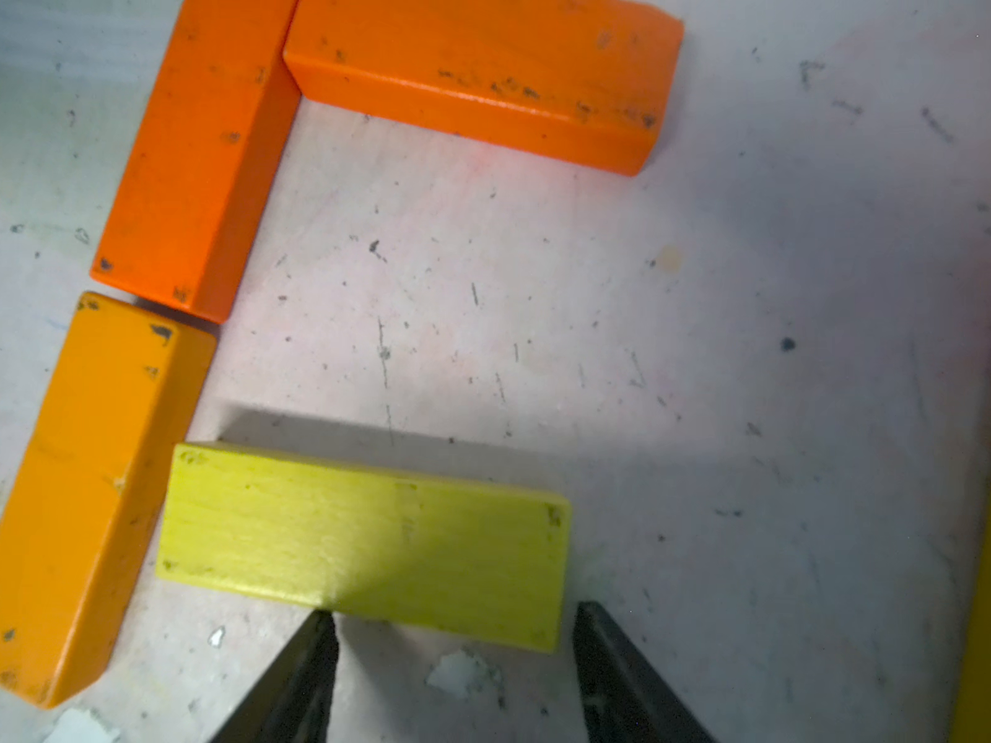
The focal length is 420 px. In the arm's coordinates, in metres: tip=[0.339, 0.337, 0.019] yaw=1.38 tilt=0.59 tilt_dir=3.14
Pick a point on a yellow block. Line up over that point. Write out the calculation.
Yellow block: pixel (440, 553)
Spot straight below the gripper: (446, 623)
Error right in the image ≈ 0.000 m
Error up in the image ≈ 0.016 m
Image right, in the arm's axes = (cos(yaw), sin(yaw)) = (cos(1.38), sin(1.38)) = (0.190, 0.982)
Image up, in the arm's axes = (-sin(yaw), cos(yaw)) = (-0.982, 0.190)
Move = error right × image right + error up × image up = 0.000 × (0.190, 0.982) + 0.016 × (-0.982, 0.190) = (-0.016, 0.003) m
Target = tip + move = (0.339, 0.337) + (-0.016, 0.003) = (0.323, 0.340) m
Length of the move = √((-0.016)² + 0.003²) = 0.016 m
Already lined up (within 0.02 m)? 0.016 < 0.02, so yes
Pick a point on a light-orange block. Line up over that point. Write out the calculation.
Light-orange block: pixel (180, 230)
Spot straight below the gripper: (446, 623)
Error right in the image ≈ -0.063 m
Error up in the image ≈ 0.084 m
Image right, in the arm's axes = (cos(yaw), sin(yaw)) = (cos(1.38), sin(1.38)) = (0.190, 0.982)
Image up, in the arm's axes = (-sin(yaw), cos(yaw)) = (-0.982, 0.190)
Move = error right × image right + error up × image up = -0.063 × (0.190, 0.982) + 0.084 × (-0.982, 0.190) = (-0.094, -0.046) m
Target = tip + move = (0.339, 0.337) + (-0.094, -0.046) = (0.245, 0.291) m
Length of the move = √((-0.094)² + (-0.046)²) = 0.105 m
Already lined up (within 0.02 m)? 0.105 ≥ 0.02, so no
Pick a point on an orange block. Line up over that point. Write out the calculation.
Orange block: pixel (52, 592)
Spot straight below the gripper: (446, 623)
Error right in the image ≈ -0.092 m
Error up in the image ≈ 0.005 m
Image right, in the arm's axes = (cos(yaw), sin(yaw)) = (cos(1.38), sin(1.38)) = (0.190, 0.982)
Image up, in the arm's axes = (-sin(yaw), cos(yaw)) = (-0.982, 0.190)
Move = error right × image right + error up × image up = -0.092 × (0.190, 0.982) + 0.005 × (-0.982, 0.190) = (-0.022, -0.089) m
Target = tip + move = (0.339, 0.337) + (-0.022, -0.089) = (0.317, 0.248) m
Length of the move = √((-0.022)² + (-0.089)²) = 0.092 m
Already lined up (within 0.02 m)? 0.092 ≥ 0.02, so no
